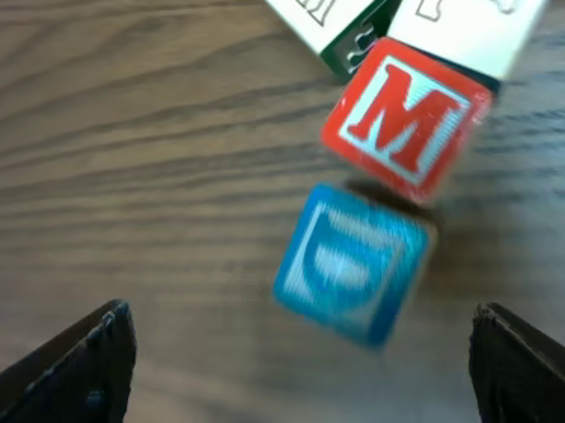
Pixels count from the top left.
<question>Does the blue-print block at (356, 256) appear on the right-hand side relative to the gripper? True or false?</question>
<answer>true</answer>
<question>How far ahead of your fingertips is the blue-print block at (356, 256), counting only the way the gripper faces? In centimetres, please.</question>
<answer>2.1</answer>
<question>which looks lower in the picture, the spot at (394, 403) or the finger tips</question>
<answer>the spot at (394, 403)</answer>
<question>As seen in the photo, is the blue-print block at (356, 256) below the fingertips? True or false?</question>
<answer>false</answer>
